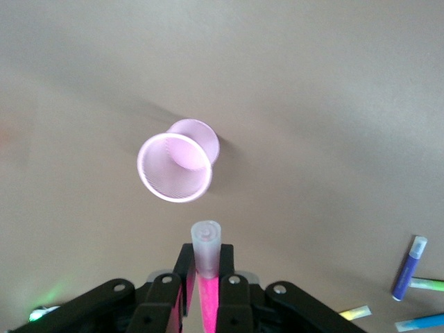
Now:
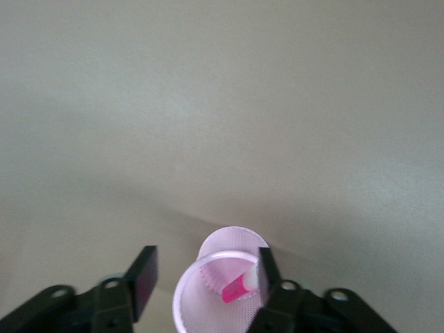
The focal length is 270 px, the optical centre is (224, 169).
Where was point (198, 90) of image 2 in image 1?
[158, 13]
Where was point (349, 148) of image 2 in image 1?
[275, 77]
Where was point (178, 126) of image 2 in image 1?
[142, 44]
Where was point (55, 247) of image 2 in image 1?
[57, 130]
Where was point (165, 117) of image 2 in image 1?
[132, 35]
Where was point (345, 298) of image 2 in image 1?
on the gripper
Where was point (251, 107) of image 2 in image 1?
[201, 33]
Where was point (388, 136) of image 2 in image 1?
[307, 70]
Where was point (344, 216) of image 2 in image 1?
[264, 129]
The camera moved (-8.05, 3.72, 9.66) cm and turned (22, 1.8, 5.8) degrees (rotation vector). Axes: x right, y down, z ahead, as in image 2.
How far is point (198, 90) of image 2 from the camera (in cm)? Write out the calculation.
Same point in image 1: (158, 13)
Lens distortion: small
Without the rotation = (158, 13) rotated by (-22, -1.8, -5.8) degrees = (149, 137)
Disparity in x = 149 - 198 = -49 px
Pixels from centre = 149 - 224 = -75 px
Depth = (focal length × move right - pixels from centre × move ahead) / disparity = (270 × (-8.05) - (-75) × 9.66) / (-49) = (-2173.5 - (-724.5)) / (-49) = -1449 / (-49) = 29.6 cm
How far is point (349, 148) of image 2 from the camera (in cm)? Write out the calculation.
Same point in image 1: (275, 77)
Lens distortion: small
Without the rotation = (275, 77) rotated by (-22, -1.8, -5.8) degrees = (260, 180)
Disparity in x = 260 - 349 = -89 px
Pixels from centre = 260 - 224 = 36 px
Depth = (focal length × move right - pixels from centre × move ahead) / disparity = (270 × (-8.05) - 36 × 9.66) / (-89) = (-2173.5 - 347.76) / (-89) = -2521.26 / (-89) = 28.3 cm
